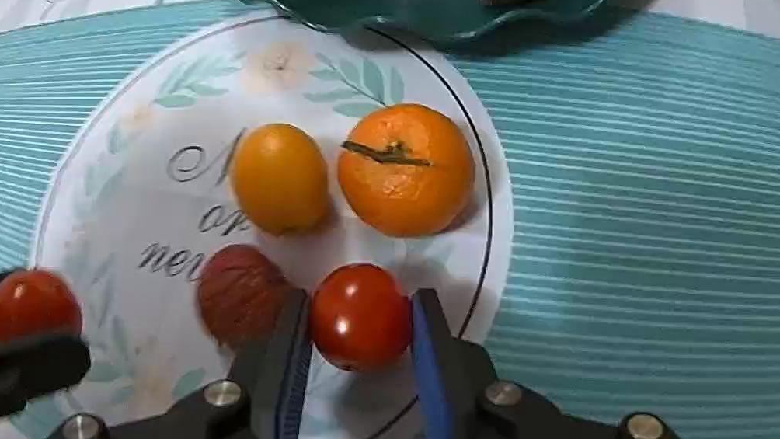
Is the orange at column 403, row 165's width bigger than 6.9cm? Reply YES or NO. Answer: NO.
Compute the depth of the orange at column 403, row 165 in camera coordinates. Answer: Looks like 12.5cm.
